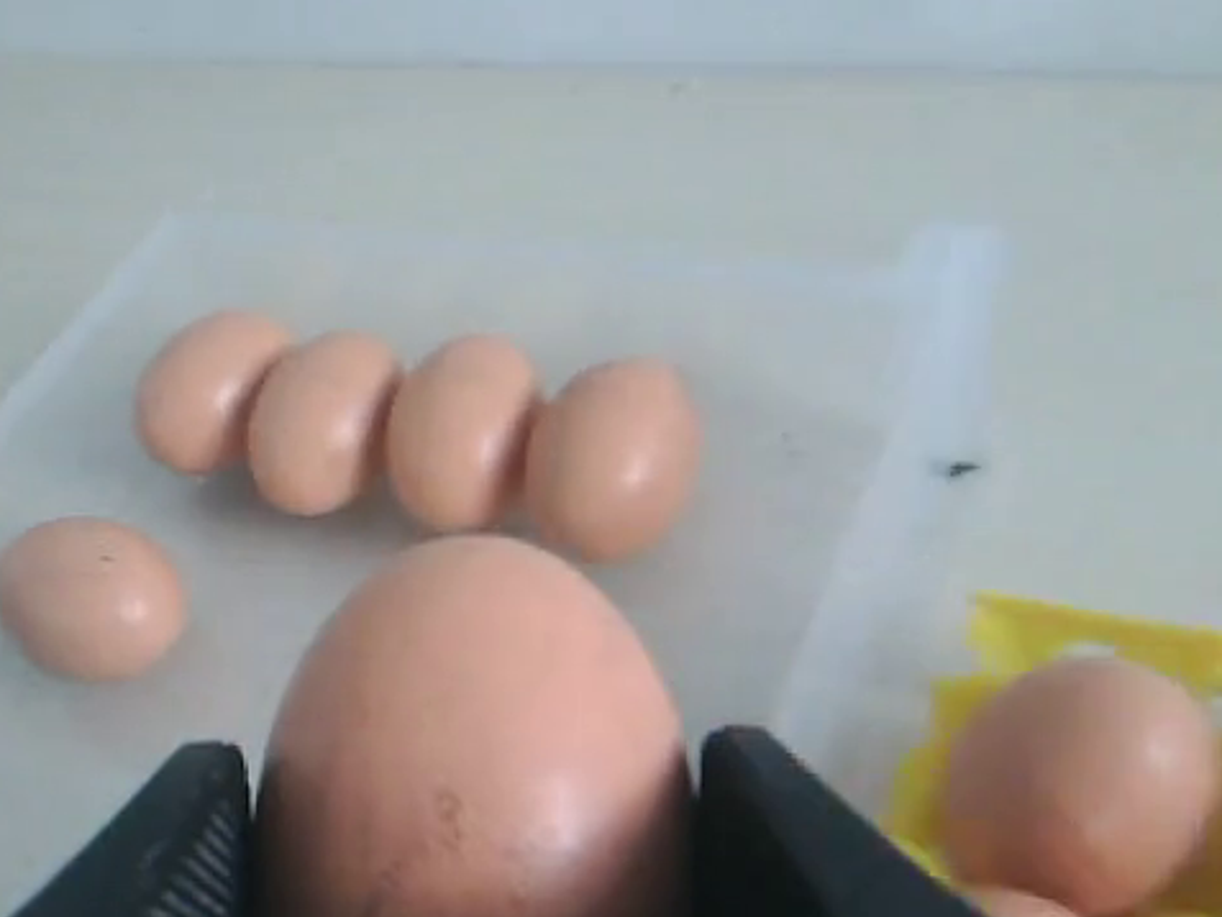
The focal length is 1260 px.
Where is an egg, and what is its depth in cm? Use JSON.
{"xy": [472, 815], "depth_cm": 9.6}
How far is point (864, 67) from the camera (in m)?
0.465
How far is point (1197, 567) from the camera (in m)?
0.303
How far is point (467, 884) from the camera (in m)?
0.094
